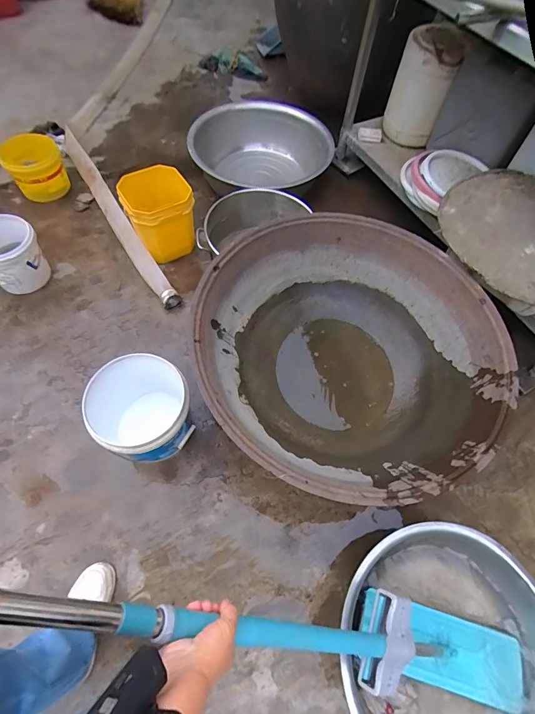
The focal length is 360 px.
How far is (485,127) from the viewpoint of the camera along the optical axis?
1.368 metres

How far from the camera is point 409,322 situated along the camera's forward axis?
3.876 feet

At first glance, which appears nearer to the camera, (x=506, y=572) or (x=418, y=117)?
(x=506, y=572)

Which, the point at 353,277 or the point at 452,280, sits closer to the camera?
the point at 452,280

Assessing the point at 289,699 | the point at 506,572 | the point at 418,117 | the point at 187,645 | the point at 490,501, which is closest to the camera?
the point at 187,645

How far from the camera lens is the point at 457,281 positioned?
1.064m

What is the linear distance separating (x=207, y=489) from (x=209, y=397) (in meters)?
0.416

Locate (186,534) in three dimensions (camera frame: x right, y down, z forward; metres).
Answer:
(-0.230, 0.505, 1.030)

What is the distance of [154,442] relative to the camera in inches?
35.82

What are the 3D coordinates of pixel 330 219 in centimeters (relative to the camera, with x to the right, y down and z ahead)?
(19.7, -42.8, 112.2)

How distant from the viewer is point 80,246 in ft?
4.955

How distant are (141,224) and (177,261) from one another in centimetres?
21.5

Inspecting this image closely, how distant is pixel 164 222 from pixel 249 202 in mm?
325

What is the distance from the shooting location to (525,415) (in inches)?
49.68

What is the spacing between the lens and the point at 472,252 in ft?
3.419

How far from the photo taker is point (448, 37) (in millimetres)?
1346

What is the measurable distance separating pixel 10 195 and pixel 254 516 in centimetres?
166.0

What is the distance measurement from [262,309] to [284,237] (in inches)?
9.11

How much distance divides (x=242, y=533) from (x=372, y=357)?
2.221 feet

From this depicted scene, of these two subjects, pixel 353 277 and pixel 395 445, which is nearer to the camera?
pixel 395 445

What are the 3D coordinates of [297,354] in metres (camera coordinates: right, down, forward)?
(0.097, -0.009, 1.181)

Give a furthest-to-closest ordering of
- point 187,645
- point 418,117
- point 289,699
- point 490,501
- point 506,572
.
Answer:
point 418,117 → point 490,501 → point 506,572 → point 289,699 → point 187,645

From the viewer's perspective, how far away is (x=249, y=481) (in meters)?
1.106
